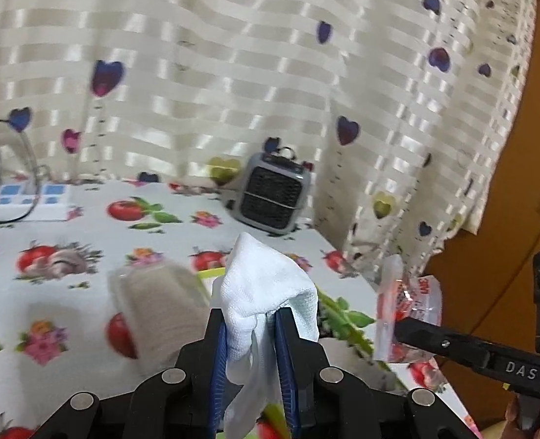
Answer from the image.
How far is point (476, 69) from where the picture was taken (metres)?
0.683 metres
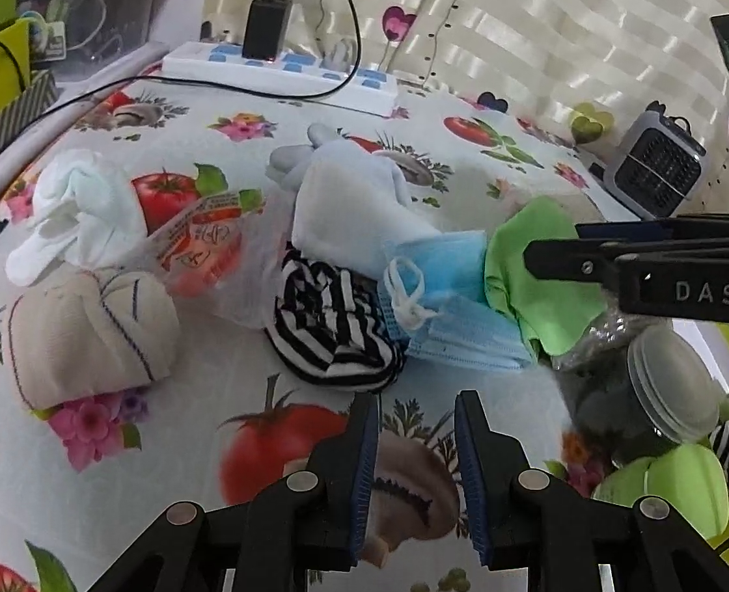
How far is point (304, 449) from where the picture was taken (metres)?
0.158 metres
